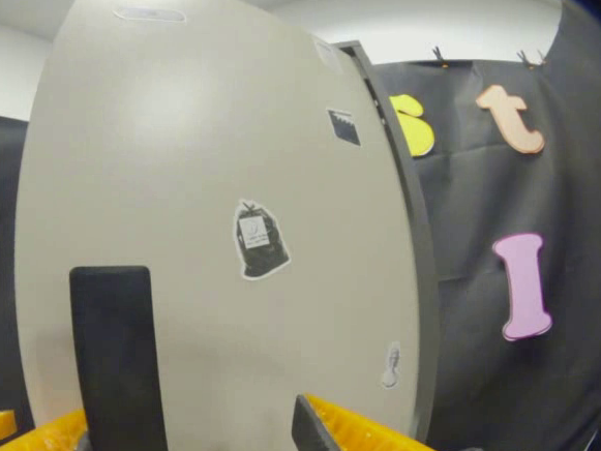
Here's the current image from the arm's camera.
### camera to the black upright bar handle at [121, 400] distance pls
approximately 8.6 centimetres

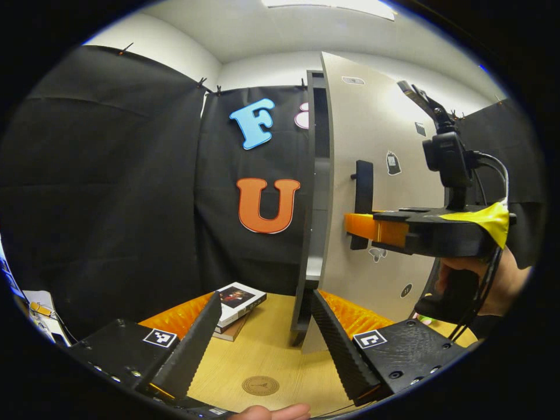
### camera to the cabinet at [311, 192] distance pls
approximately 38.2 centimetres

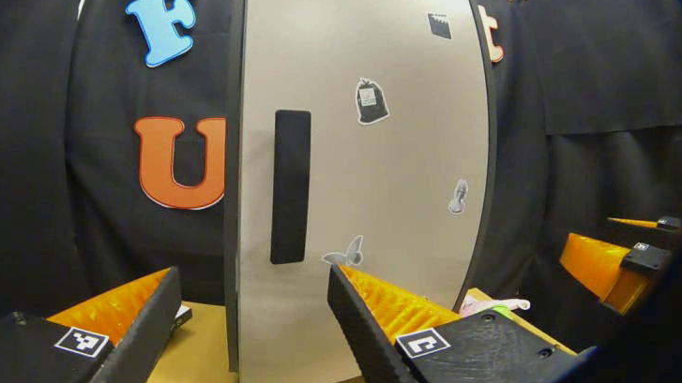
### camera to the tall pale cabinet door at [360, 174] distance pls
approximately 35.5 centimetres

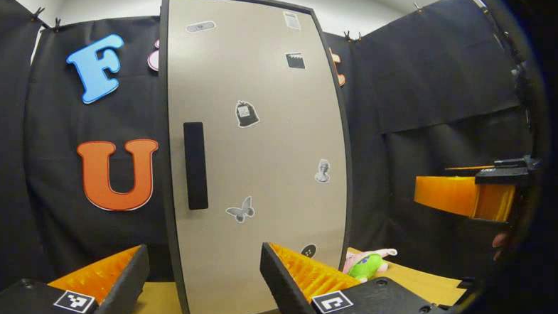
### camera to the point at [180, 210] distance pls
approximately 31.1 centimetres

